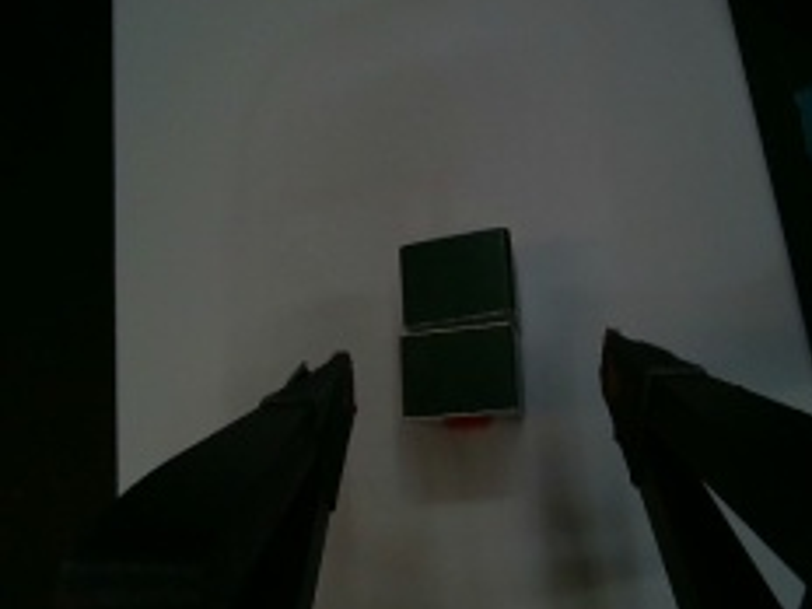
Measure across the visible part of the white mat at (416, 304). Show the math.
Physical span ≈ 25.9 cm
Endpoints: (117, 304), (796, 304)
Apparent span = 796 - 117 = 679 px
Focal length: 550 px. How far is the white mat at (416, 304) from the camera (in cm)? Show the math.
Distance = focal length * physical span / apparent span = 550 * 25.9 / 679 = 21.0 cm
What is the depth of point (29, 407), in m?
0.23
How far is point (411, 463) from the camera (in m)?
0.20
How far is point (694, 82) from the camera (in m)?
0.20
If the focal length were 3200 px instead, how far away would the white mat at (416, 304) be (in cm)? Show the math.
Distance = focal length * physical span / apparent span = 3200 * 25.9 / 679 = 122.1 cm
